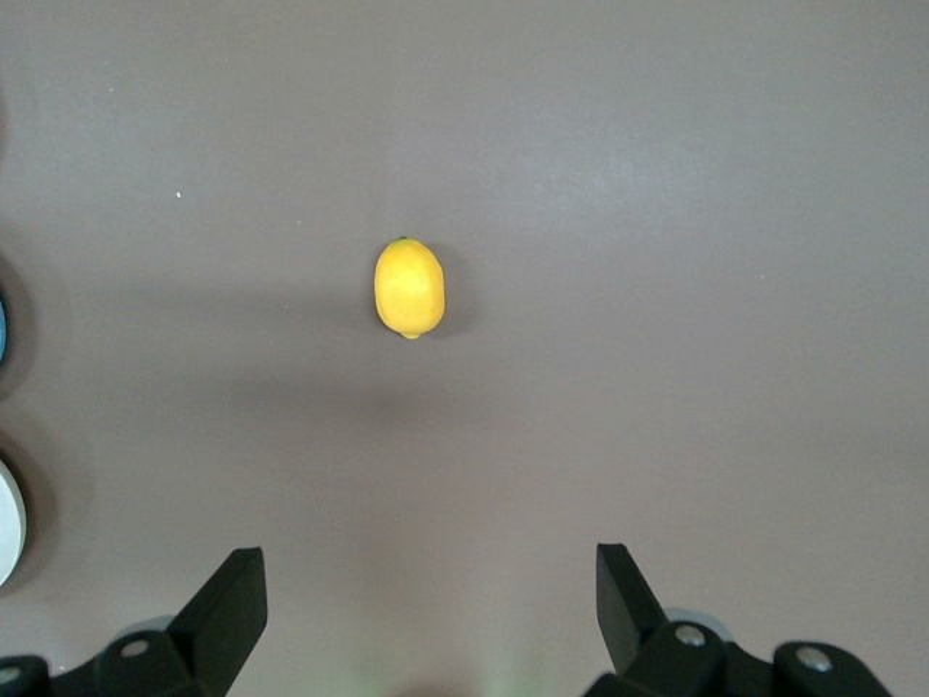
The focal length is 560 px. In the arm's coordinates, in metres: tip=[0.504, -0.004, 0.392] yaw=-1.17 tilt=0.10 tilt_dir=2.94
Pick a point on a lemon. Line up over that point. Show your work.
Lemon: pixel (408, 275)
Spot straight below the gripper: (475, 332)
Error right in the image ~ -0.056 m
Error up in the image ~ 0.061 m
Image right, in the arm's axes = (cos(yaw), sin(yaw)) = (cos(-1.17), sin(-1.17)) = (0.390, -0.921)
Image up, in the arm's axes = (-sin(yaw), cos(yaw)) = (0.921, 0.390)
Move = error right * image right + error up * image up = -0.056 * (0.390, -0.921) + 0.061 * (0.921, 0.390) = (0.034, 0.075) m
Target = tip + move = (0.504, -0.004) + (0.034, 0.075) = (0.538, 0.071) m
Distance to move = sqrt(0.034**2 + 0.075**2) = 0.082 m
Lined up before moving (within 0.02 m)? 0.082 >= 0.02, so no
